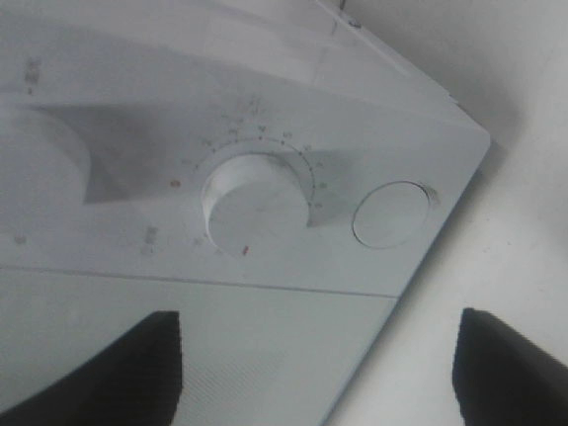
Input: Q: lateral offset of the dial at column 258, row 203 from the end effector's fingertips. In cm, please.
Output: Left: 1.9 cm
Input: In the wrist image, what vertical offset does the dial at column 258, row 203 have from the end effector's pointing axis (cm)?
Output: Up: 1.7 cm
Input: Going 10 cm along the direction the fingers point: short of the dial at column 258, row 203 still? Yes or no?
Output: No
